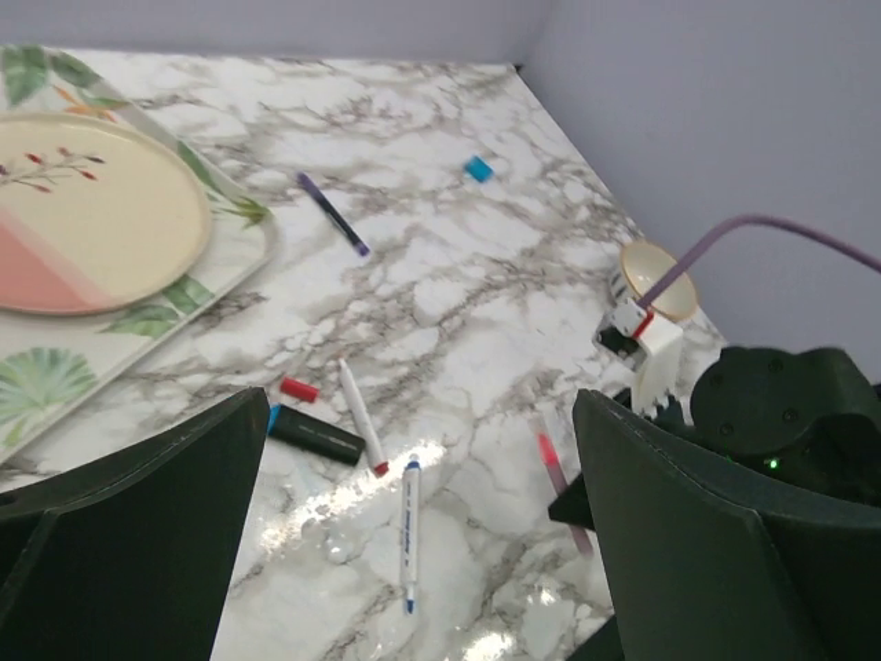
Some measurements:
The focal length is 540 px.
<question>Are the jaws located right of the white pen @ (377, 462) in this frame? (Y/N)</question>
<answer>Y.</answer>
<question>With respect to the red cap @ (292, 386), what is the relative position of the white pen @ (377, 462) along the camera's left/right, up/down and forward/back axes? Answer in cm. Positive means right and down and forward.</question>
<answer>6.9, 6.0, -0.4</answer>
